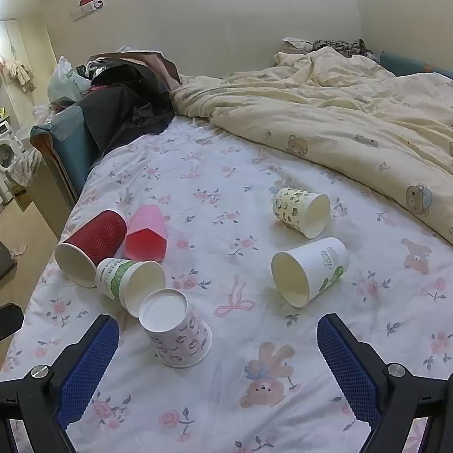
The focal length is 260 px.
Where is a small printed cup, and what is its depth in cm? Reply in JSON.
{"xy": [304, 271], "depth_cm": 26.0}
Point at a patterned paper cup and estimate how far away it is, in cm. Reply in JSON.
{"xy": [304, 210], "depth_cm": 34.7}
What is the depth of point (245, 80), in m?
1.108
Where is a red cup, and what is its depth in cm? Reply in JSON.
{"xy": [97, 241], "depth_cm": 36.3}
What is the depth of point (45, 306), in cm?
33.7
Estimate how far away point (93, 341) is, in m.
0.089
